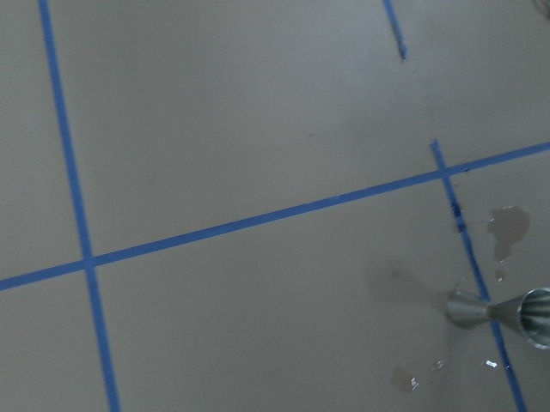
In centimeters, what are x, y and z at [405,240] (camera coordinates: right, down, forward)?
(14.6, 3.7, 44.9)

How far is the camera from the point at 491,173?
0.479 meters

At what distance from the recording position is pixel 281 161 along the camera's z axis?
44.8 centimetres

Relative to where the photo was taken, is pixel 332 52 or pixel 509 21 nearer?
pixel 332 52

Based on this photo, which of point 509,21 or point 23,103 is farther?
point 509,21

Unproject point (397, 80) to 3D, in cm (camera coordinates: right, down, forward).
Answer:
(14.9, -15.6, 48.7)

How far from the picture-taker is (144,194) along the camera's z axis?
0.422 meters

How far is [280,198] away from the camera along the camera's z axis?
17.32 inches

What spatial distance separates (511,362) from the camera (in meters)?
0.438

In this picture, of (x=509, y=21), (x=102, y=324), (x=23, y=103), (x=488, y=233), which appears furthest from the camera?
(x=509, y=21)

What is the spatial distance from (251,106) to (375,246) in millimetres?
211

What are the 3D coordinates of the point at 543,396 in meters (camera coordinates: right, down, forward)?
(0.295, 0.208, 0.435)

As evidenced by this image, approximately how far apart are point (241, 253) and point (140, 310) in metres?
0.116

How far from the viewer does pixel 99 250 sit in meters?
0.405

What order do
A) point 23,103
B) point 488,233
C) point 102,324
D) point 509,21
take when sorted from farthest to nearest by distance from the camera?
1. point 509,21
2. point 488,233
3. point 23,103
4. point 102,324

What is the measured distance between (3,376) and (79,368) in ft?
0.223

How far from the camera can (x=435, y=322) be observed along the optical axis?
1.431 feet

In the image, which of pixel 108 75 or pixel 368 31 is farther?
pixel 368 31

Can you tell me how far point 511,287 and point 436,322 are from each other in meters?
0.102

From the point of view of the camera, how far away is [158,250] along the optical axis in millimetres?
413

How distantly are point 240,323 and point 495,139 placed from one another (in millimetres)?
375

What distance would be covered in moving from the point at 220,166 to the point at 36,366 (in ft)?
0.870

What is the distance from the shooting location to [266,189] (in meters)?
0.440
